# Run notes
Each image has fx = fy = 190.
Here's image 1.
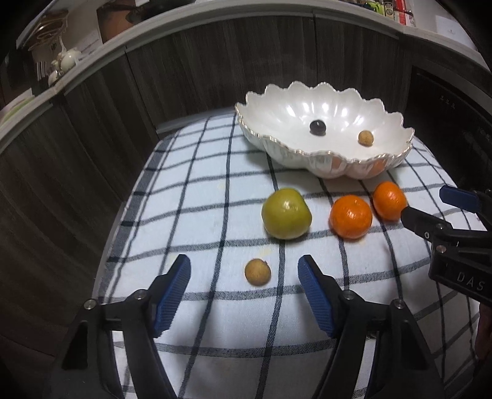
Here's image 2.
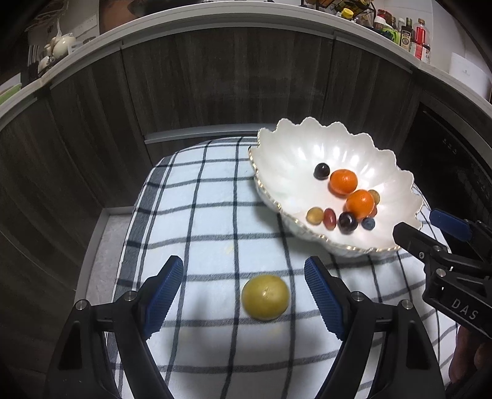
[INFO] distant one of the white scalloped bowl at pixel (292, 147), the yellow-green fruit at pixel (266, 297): The white scalloped bowl
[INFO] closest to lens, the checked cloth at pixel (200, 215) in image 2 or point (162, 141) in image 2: The checked cloth at pixel (200, 215) in image 2
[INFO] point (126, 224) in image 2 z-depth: 81.6 cm
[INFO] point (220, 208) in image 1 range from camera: 22.1 cm
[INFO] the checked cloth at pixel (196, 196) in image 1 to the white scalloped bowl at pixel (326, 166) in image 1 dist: 15.9 cm
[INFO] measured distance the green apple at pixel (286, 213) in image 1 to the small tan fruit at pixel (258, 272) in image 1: 5.5 cm
